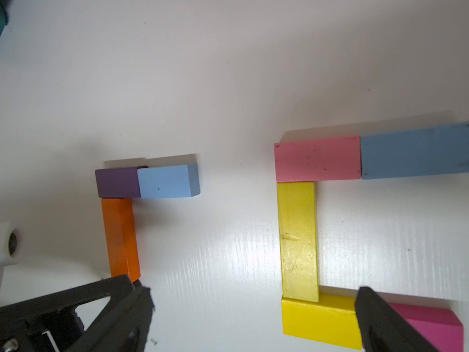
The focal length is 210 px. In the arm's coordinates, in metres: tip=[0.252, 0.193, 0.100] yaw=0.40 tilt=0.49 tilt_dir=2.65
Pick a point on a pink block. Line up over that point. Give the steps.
Pink block: pixel (317, 158)
Going straight down, the gripper lands at: (282, 240)
Error right in the picture ≈ 0.024 m
Error up in the picture ≈ 0.060 m
Picture right, in the arm's axes = (cos(yaw), sin(yaw)) = (cos(0.40), sin(0.40)) = (0.921, 0.389)
Picture up, in the arm's axes = (-sin(yaw), cos(yaw)) = (-0.389, 0.921)
Move = error right × picture right + error up × picture up = 0.024 × (0.921, 0.389) + 0.060 × (-0.389, 0.921) = (-0.001, 0.065) m
New position = tip + move = (0.252, 0.193) + (-0.001, 0.065) = (0.251, 0.258) m
Length of the move = √((-0.001)² + 0.065²) = 0.065 m
Lined up to begin with (within 0.02 m)? 0.065 ≥ 0.02, so no
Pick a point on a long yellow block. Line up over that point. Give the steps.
Long yellow block: pixel (298, 239)
Going straight down, the gripper lands at: (282, 240)
Error right in the picture ≈ 0.012 m
Error up in the picture ≈ 0.002 m
Picture right, in the arm's axes = (cos(yaw), sin(yaw)) = (cos(0.40), sin(0.40)) = (0.921, 0.389)
Picture up, in the arm's axes = (-sin(yaw), cos(yaw)) = (-0.389, 0.921)
Move = error right × picture right + error up × picture up = 0.012 × (0.921, 0.389) + 0.002 × (-0.389, 0.921) = (0.010, 0.007) m
New position = tip + move = (0.252, 0.193) + (0.010, 0.007) = (0.262, 0.200) m
Length of the move = √(0.010² + 0.007²) = 0.012 m
Lined up to begin with (within 0.02 m)? 0.012 < 0.02, so yes
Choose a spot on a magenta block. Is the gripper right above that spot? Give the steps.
Magenta block: pixel (432, 326)
Going straight down, the gripper lands at: (282, 240)
Error right in the picture ≈ 0.102 m
Error up in the picture ≈ -0.045 m
Picture right, in the arm's axes = (cos(yaw), sin(yaw)) = (cos(0.40), sin(0.40)) = (0.921, 0.389)
Picture up, in the arm's axes = (-sin(yaw), cos(yaw)) = (-0.389, 0.921)
Move = error right × picture right + error up × picture up = 0.102 × (0.921, 0.389) + (-0.045) × (-0.389, 0.921) = (0.111, -0.002) m
New position = tip + move = (0.252, 0.193) + (0.111, -0.002) = (0.363, 0.191) m
Length of the move = √(0.111² + (-0.002)²) = 0.111 m
Lined up (within 0.02 m)? 0.111 ≥ 0.02, so no
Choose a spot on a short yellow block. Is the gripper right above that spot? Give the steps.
Short yellow block: pixel (318, 319)
Going straight down, the gripper lands at: (282, 240)
Error right in the picture ≈ 0.029 m
Error up in the picture ≈ -0.058 m
Picture right, in the arm's axes = (cos(yaw), sin(yaw)) = (cos(0.40), sin(0.40)) = (0.921, 0.389)
Picture up, in the arm's axes = (-sin(yaw), cos(yaw)) = (-0.389, 0.921)
Move = error right × picture right + error up × picture up = 0.029 × (0.921, 0.389) + (-0.058) × (-0.389, 0.921) = (0.049, -0.042) m
New position = tip + move = (0.252, 0.193) + (0.049, -0.042) = (0.301, 0.151) m
Length of the move = √(0.049² + (-0.042)²) = 0.065 m
Lined up (within 0.02 m)? 0.065 ≥ 0.02, so no
